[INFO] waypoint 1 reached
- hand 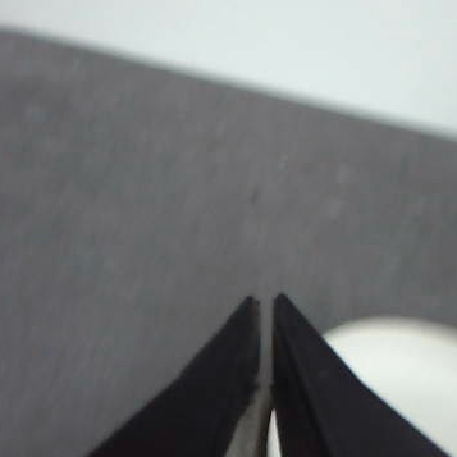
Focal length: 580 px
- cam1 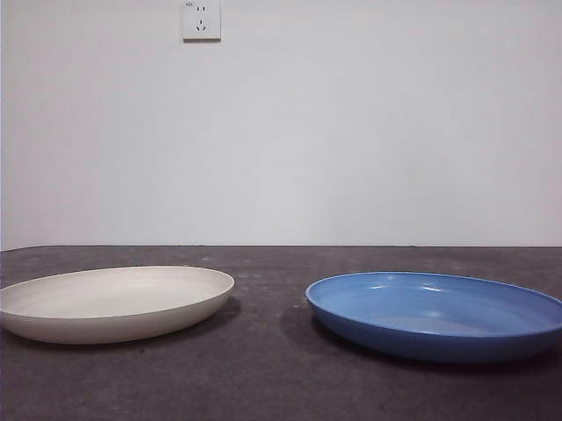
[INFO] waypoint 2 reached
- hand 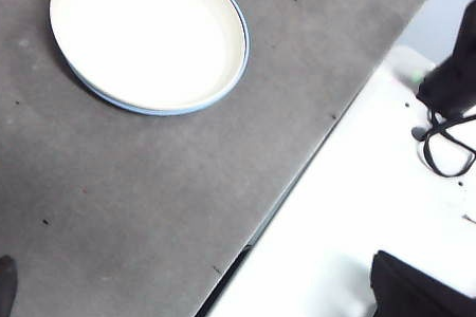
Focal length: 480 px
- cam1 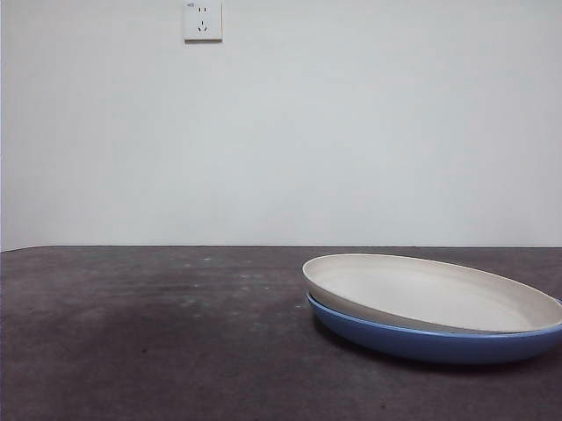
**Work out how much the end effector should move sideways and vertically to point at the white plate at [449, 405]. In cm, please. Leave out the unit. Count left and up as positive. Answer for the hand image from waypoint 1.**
-11.3, -19.1

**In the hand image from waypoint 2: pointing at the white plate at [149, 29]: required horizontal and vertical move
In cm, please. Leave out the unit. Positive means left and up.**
+5.2, +1.4

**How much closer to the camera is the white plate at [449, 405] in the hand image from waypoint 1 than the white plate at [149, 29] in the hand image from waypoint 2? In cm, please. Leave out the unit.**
15.8

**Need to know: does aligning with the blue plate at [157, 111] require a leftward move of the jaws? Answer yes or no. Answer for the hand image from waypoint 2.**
yes

